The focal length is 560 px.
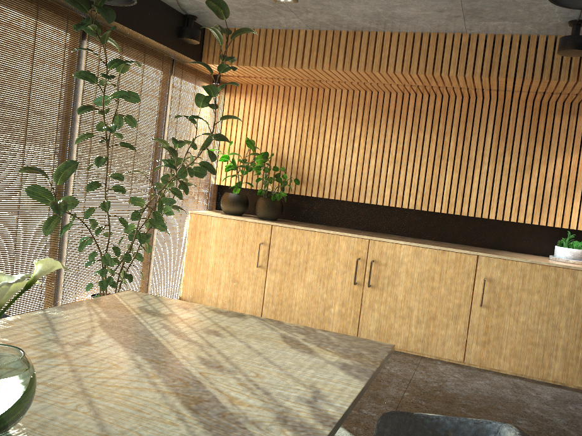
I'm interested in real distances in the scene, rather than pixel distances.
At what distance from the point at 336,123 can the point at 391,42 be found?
5.25 feet

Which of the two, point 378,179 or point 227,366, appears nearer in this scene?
point 227,366

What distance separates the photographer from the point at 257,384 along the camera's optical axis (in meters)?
2.34

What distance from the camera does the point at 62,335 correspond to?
2.69 metres

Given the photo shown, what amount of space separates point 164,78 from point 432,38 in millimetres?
3001

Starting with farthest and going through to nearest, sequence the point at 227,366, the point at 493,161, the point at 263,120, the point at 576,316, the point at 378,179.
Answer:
the point at 263,120, the point at 378,179, the point at 493,161, the point at 576,316, the point at 227,366

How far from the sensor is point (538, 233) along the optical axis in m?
6.63

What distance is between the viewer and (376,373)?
273 centimetres

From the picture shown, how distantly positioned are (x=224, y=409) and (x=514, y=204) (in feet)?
17.7

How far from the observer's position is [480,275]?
6.10 m

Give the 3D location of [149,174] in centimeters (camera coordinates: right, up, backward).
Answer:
(-161, 50, -641)

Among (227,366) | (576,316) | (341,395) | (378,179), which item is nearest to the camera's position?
(341,395)

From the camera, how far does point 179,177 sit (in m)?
4.90

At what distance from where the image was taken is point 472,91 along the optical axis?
248 inches

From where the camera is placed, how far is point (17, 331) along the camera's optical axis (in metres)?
2.67

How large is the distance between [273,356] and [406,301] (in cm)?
392

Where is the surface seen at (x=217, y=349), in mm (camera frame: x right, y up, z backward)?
(-357, -642, -2747)

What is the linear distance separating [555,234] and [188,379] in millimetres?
5563

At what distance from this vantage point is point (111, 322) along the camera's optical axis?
2992mm

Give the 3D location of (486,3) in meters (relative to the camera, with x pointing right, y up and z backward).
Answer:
(1.66, 1.83, -4.71)

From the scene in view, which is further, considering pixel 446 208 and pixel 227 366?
pixel 446 208

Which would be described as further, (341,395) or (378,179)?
(378,179)

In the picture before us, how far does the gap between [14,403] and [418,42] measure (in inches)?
206
